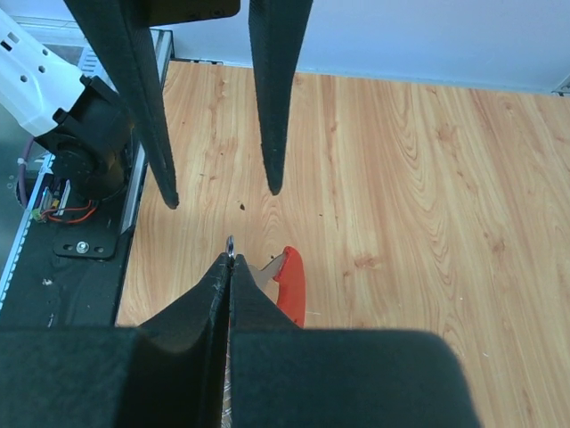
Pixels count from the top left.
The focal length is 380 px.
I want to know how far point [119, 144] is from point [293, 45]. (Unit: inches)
12.3 in
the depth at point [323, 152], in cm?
55.1 cm
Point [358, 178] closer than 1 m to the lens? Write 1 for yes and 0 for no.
1
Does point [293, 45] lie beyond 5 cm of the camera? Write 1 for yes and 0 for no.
1
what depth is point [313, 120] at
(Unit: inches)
22.7 in
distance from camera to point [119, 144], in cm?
37.7 cm
